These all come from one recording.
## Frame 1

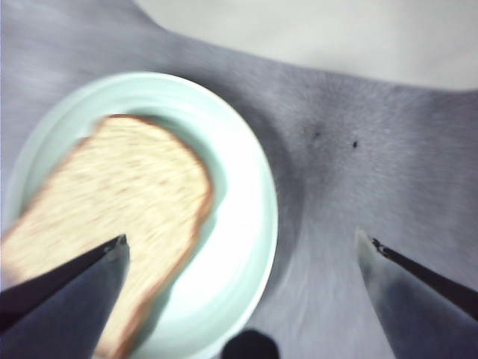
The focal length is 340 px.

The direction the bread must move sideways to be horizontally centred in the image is right.
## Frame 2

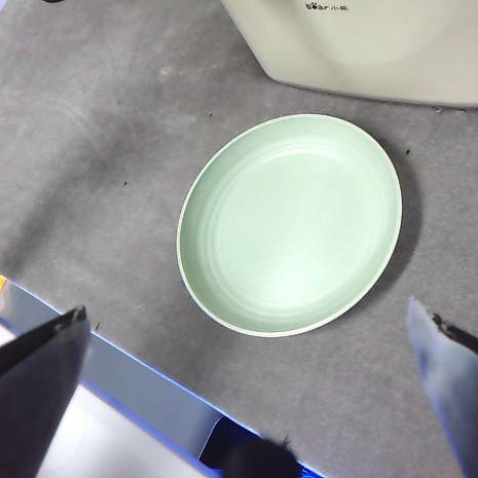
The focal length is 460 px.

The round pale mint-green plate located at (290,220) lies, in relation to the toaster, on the left side of it in the image.
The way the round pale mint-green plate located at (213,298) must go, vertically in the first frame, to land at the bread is up.
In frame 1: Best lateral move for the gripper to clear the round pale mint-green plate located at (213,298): right.
